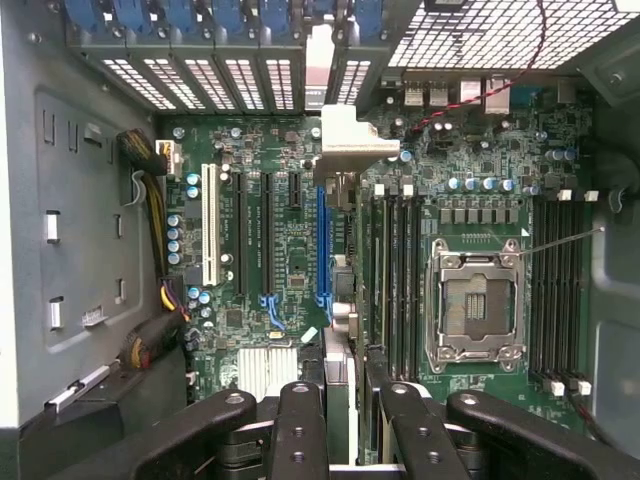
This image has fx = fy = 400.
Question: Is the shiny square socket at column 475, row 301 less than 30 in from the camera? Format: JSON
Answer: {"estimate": true}

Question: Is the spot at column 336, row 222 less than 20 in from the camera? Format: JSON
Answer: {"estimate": true}

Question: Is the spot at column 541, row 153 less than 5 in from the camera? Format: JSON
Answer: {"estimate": false}

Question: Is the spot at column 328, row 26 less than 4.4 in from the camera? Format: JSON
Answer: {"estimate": false}

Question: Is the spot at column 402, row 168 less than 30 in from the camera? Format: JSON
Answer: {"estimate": true}

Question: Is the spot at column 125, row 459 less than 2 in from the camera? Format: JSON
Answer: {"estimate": false}

